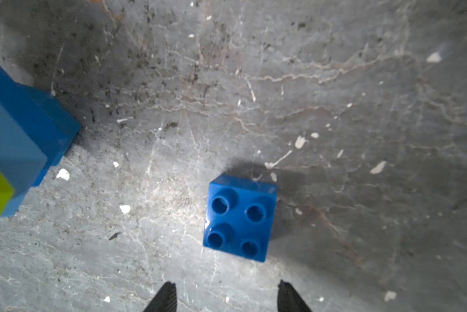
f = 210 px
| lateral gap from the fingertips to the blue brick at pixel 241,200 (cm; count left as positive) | -0.5 |
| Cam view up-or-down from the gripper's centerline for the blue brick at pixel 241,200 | up |
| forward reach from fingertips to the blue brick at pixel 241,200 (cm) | 1.7 |
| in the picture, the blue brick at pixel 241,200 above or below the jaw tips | above |
